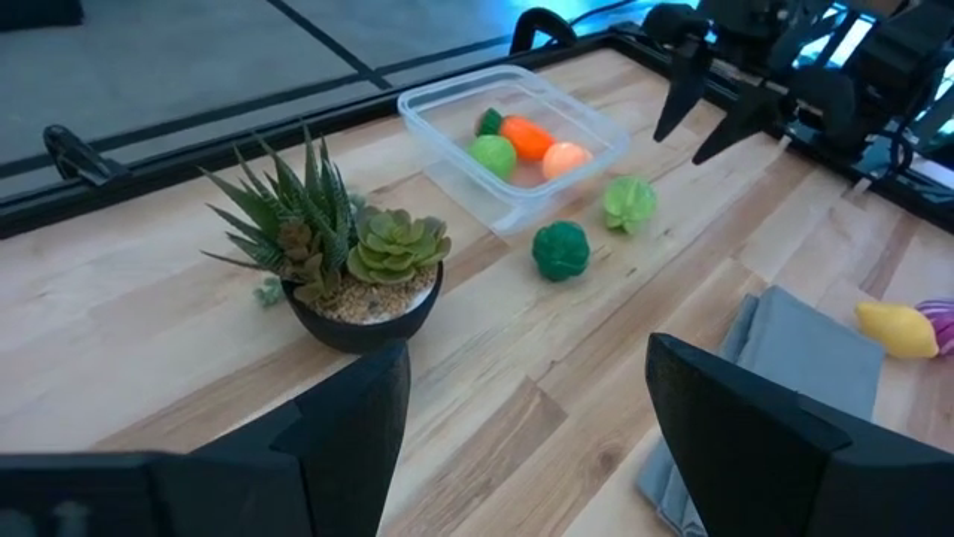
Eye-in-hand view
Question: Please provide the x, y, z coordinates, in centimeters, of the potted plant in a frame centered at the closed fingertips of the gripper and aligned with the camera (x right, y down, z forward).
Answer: [-8.8, -3.1, 18.2]

